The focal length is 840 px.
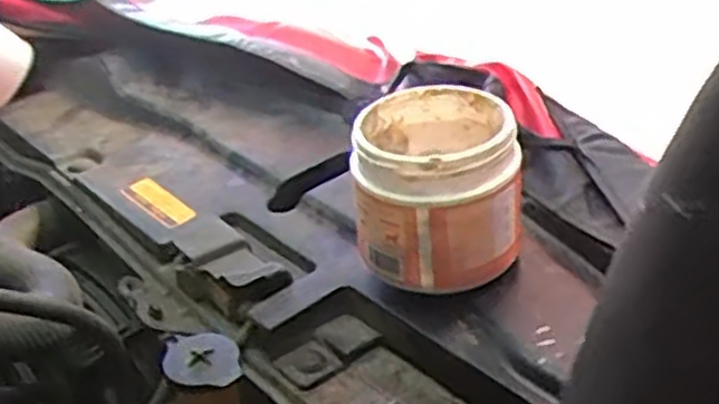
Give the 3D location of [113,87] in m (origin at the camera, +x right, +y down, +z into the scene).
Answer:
(-0.222, -0.103, 0.756)

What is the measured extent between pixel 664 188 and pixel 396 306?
8.28 inches

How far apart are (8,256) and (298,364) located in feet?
0.859

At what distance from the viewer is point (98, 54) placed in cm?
80.0

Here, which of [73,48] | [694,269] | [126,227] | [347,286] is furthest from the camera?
[73,48]

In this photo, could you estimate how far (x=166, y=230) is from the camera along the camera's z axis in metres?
0.578

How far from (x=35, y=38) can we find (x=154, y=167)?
10.80 inches

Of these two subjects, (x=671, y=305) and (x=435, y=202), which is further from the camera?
(x=435, y=202)

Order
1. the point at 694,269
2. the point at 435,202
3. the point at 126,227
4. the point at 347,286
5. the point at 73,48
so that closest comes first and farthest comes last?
the point at 694,269 < the point at 435,202 < the point at 347,286 < the point at 126,227 < the point at 73,48

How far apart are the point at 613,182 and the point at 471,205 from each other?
119 mm

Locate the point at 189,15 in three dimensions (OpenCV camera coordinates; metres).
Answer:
(-0.161, -0.177, 0.795)

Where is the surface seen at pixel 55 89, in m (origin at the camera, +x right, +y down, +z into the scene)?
(-0.288, -0.106, 0.792)

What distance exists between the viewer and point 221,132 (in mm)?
688

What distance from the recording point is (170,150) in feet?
2.242

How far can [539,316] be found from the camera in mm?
474

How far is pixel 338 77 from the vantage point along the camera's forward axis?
71.7 centimetres

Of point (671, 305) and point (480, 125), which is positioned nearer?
point (671, 305)

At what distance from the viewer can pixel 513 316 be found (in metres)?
0.480

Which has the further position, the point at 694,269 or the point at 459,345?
the point at 459,345

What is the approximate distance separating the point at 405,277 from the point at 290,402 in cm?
9.8

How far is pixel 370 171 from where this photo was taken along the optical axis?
0.462 m

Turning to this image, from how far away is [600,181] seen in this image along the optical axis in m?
0.528

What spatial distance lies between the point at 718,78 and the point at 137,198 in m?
0.428
